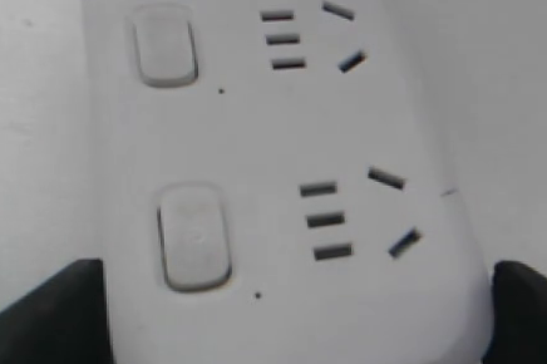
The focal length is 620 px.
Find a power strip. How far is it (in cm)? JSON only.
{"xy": [295, 276], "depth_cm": 11.0}
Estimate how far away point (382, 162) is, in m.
0.123
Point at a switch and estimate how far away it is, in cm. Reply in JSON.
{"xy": [192, 220], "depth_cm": 11.1}
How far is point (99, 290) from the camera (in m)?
0.113
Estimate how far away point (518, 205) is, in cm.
16.1
